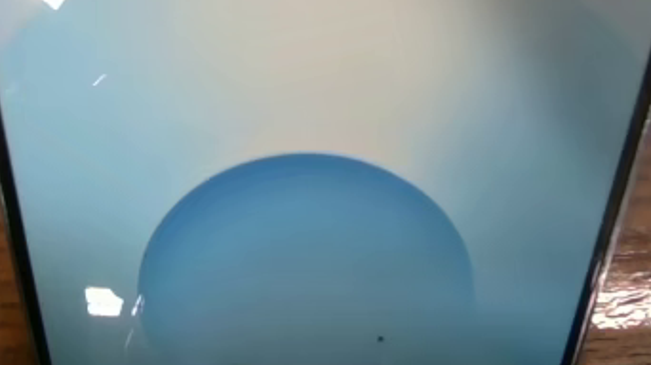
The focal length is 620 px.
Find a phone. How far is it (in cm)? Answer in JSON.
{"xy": [318, 76], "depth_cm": 6.9}
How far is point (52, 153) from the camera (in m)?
0.07
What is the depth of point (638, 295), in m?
0.09
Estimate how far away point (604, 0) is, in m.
0.07
